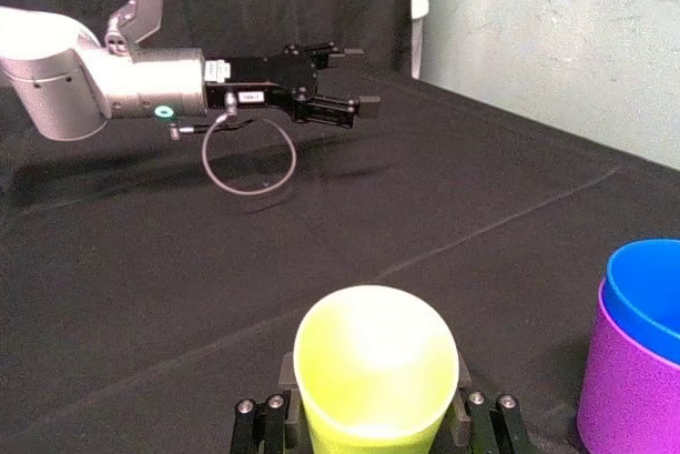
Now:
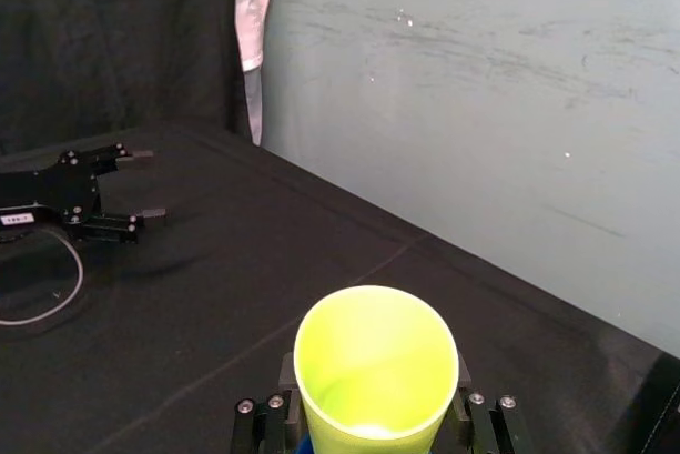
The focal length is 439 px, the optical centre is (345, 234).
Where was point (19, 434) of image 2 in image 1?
[253, 280]
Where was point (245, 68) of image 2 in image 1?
[413, 15]
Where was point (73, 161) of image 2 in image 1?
[295, 52]
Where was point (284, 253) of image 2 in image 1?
[477, 168]
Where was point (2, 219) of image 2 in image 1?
[240, 95]
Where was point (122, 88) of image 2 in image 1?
[302, 29]
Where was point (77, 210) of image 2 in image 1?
[302, 90]
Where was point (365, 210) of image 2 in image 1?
[560, 137]
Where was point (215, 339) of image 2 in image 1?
[420, 229]
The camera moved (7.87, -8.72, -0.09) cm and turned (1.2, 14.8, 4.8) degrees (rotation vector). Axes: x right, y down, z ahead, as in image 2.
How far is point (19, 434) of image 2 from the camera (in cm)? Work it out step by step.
Same point in image 1: (253, 280)
Lens distortion: small
Without the rotation = (253, 280) rotated by (-1.2, -14.8, -4.8) degrees = (130, 307)
Shift in y = 307 − 434 = -127 px
Pixels from centre = 307 − 234 = 73 px
Depth = (focal length × move down − pixels from centre × move ahead) ÷ shift = (439 × (-8.72) − 73 × (-0.09)) ÷ (-127) = (-3828.08 − (-6.57)) ÷ (-127) = -3821.51 ÷ (-127) = 30.1 cm
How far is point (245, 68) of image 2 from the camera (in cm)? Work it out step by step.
Same point in image 1: (413, 15)
Lens distortion: small
Without the rotation = (413, 15) rotated by (-1.2, -14.8, -4.8) degrees = (281, 27)
Shift in y = 27 − 68 = -41 px
Pixels from centre = 27 − 234 = -207 px
Depth = (focal length × move down − pixels from centre × move ahead) ÷ shift = (439 × (-8.72) − (-207) × (-0.09)) ÷ (-41) = (-3828.08 − 18.63) ÷ (-41) = -3846.71 ÷ (-41) = 93.8 cm
